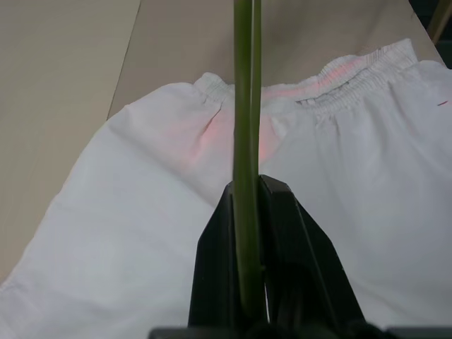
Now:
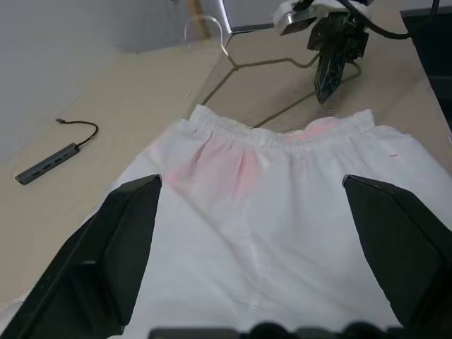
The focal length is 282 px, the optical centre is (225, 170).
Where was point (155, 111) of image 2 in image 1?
[73, 71]
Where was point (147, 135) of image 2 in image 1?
[71, 106]
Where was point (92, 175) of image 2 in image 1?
[11, 170]
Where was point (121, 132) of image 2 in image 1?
[34, 106]
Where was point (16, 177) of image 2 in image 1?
out of view
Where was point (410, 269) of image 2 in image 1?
on the gripper
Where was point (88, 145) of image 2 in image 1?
out of view
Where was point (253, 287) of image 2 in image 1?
hidden
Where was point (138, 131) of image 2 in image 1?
[58, 101]
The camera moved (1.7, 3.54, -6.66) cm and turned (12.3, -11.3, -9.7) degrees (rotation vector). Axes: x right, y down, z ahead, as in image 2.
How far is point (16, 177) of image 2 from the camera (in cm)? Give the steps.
Match in image 1: out of view, so can't triangulate
Depth by eye ≈ 53.7 cm
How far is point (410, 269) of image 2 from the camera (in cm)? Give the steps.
Match in image 1: it moves with the camera, so can't triangulate
Depth by eye ≈ 6.9 cm
